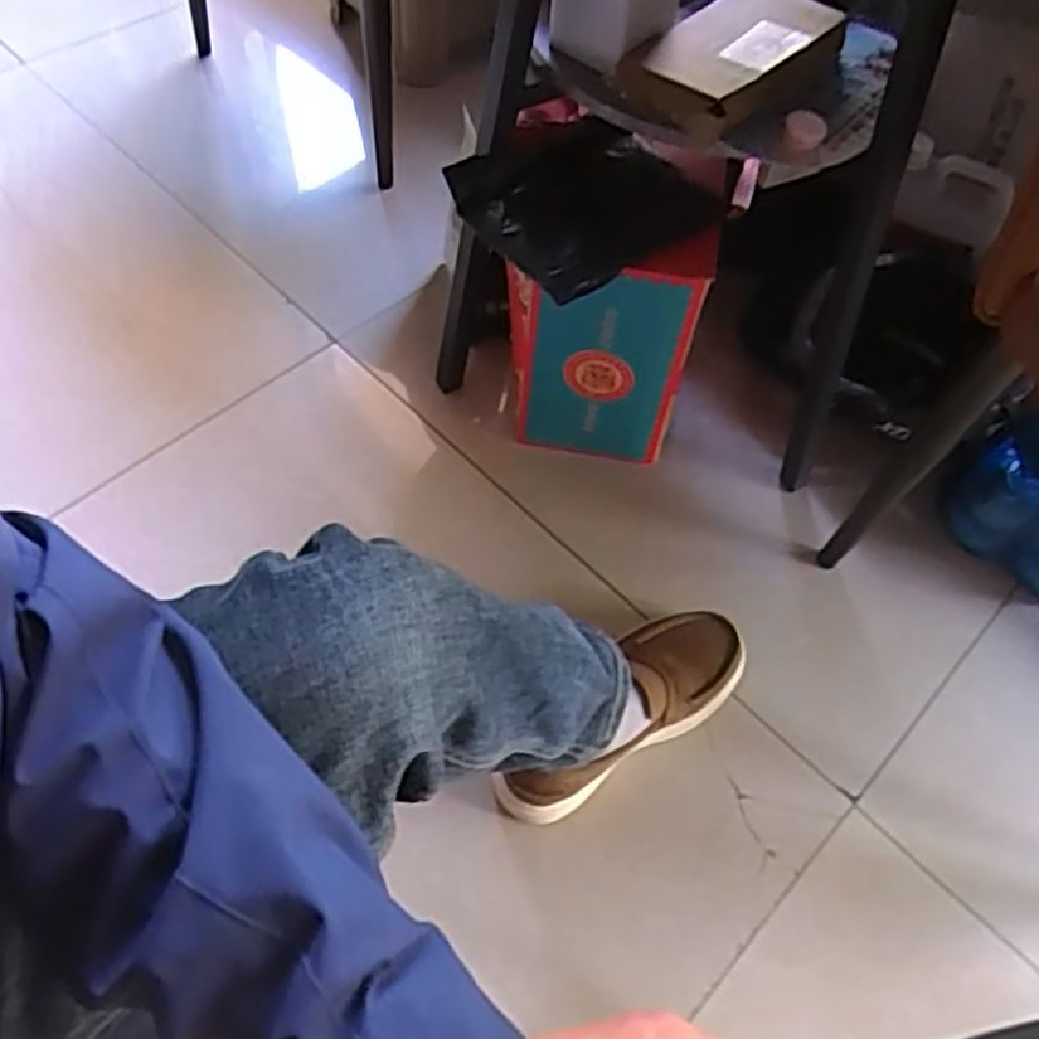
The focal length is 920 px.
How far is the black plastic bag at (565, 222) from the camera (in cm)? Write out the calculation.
Edges: (443, 173), (722, 213)
Real size: about 26.0 cm
Size in the image = sqrt((722 - 443)^2 + (213 - 173)^2) = 282 px
Distance from the camera = focal length * real size / size in the image = 920 * 26.0 / 282 = 84.8 cm
